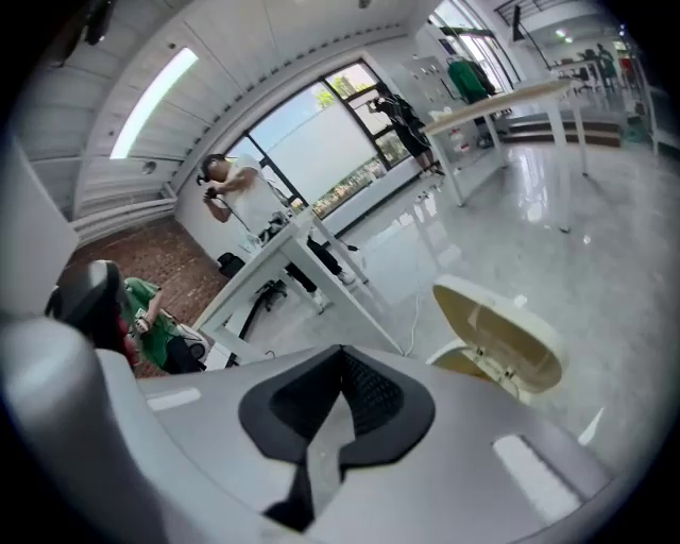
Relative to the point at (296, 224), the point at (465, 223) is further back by 67 cm.
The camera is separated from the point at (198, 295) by 192 cm.
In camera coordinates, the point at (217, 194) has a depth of 101 cm.
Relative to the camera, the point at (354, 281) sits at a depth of 147 cm.
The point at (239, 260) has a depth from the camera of 237 cm.
